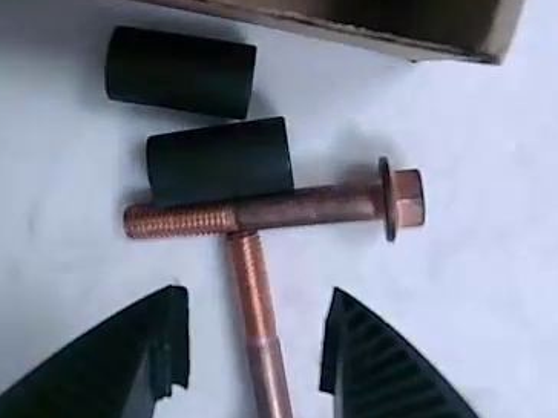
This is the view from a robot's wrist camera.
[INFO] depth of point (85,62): 6.6 in
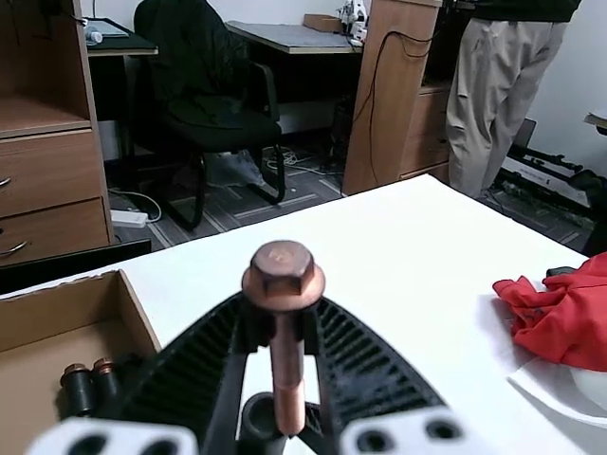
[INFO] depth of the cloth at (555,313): 15.8 in
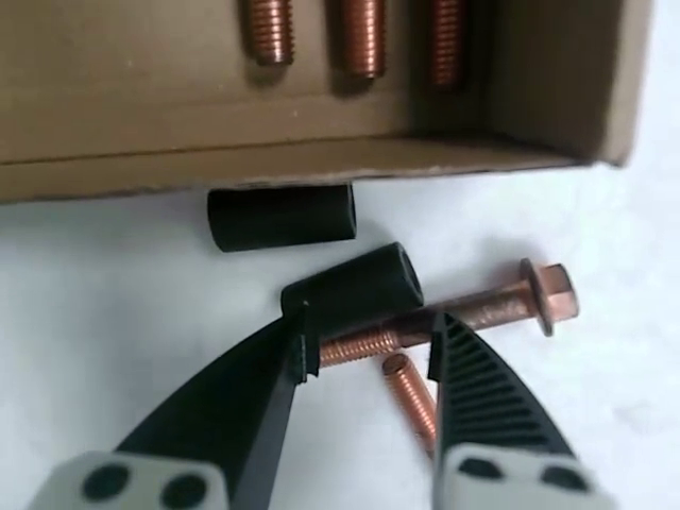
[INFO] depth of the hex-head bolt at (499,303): 4.9 in
